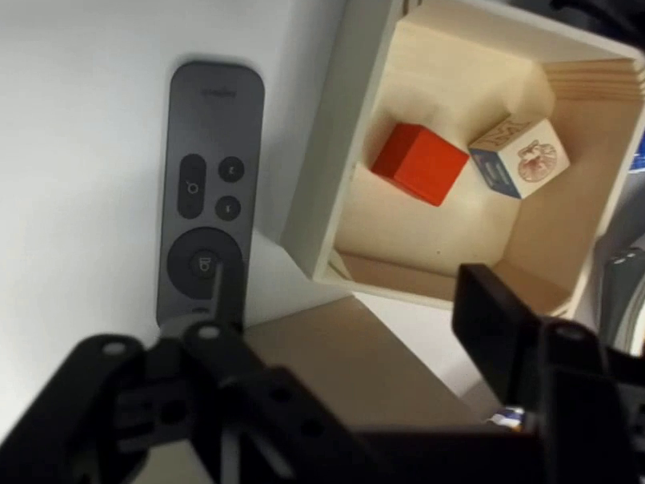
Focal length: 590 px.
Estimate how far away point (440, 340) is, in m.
0.341
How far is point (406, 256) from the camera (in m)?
0.326
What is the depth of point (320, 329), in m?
0.296
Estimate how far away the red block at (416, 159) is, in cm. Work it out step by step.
True span ~ 3.9 cm
Opposite edges: (387, 142), (454, 182)
Span in the image = sqrt((454 - 387)**2 + (182 - 142)**2) = 78 px
Depth = focal length * true span / span in the image = 590 * 3.9 / 78 = 29.5 cm
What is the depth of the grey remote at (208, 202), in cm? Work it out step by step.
True span ~ 12.6 cm
Opposite edges: (201, 311), (219, 64)
Span in the image = sqrt((219 - 201)**2 + (311 - 64)**2) = 248 px
Depth = focal length * true span / span in the image = 590 * 12.6 / 248 = 30.0 cm
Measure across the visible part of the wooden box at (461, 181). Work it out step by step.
True span ~ 13.2 cm
Opposite edges: (424, 303), (515, 9)
Span in the image = sqrt((515 - 424)**2 + (303 - 9)**2) = 308 px
